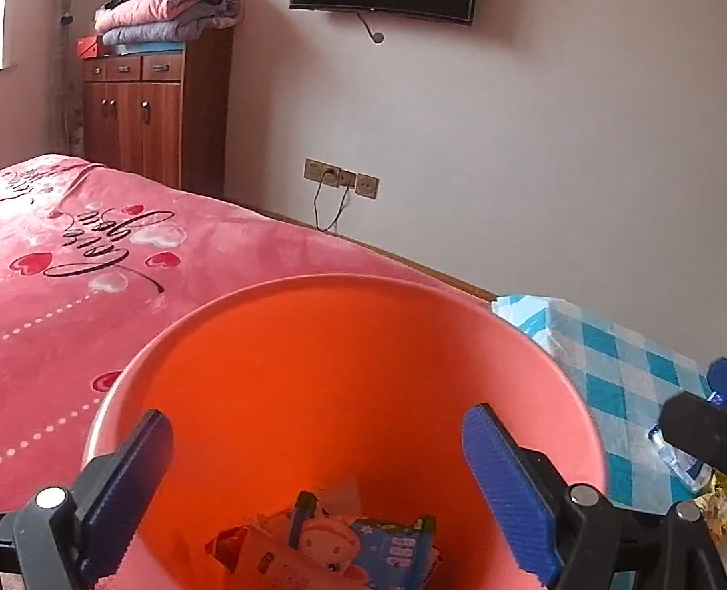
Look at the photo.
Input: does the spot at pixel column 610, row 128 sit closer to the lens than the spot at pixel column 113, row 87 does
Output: yes
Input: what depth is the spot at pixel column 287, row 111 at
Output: 1.65 m
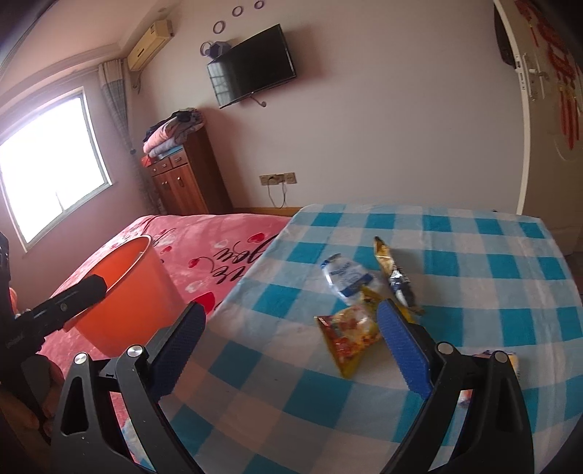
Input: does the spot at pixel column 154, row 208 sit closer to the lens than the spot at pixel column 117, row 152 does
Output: no
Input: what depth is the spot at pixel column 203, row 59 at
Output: 1.34 m
